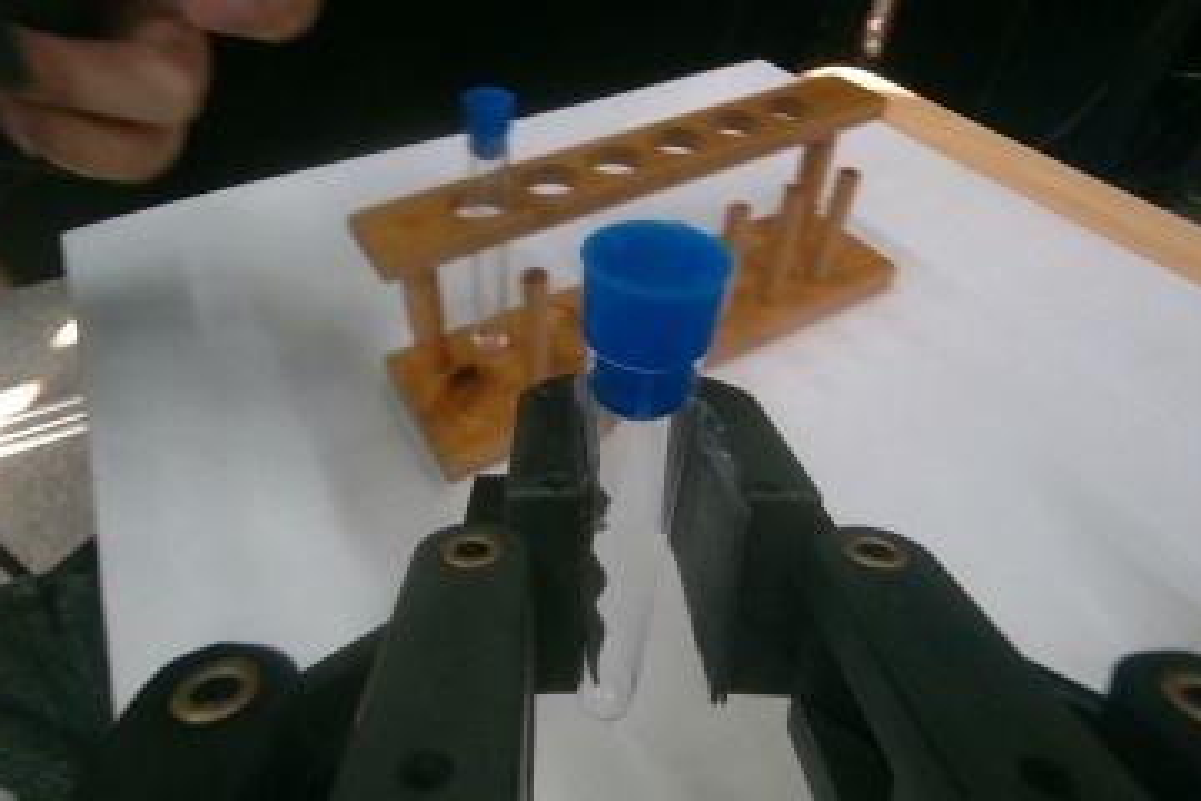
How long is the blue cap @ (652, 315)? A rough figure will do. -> 2 cm
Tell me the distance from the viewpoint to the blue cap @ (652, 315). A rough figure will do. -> 6 cm
